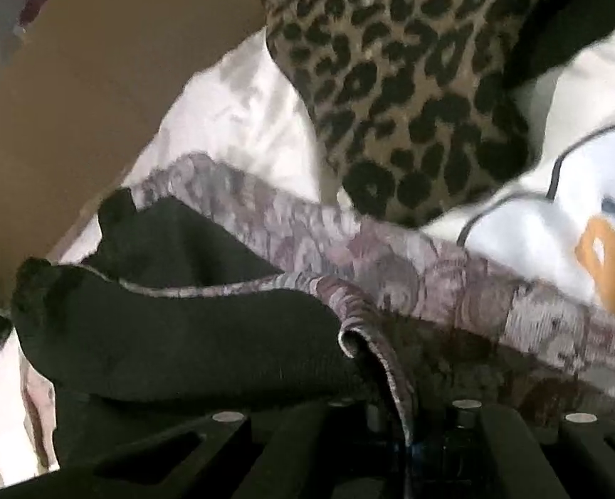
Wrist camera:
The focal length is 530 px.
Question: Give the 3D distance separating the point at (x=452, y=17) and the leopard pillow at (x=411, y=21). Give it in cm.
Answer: 2.3

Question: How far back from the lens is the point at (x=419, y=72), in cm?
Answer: 25.7

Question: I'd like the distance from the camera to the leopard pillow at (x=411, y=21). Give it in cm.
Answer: 25.8

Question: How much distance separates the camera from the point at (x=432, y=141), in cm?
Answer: 24.8

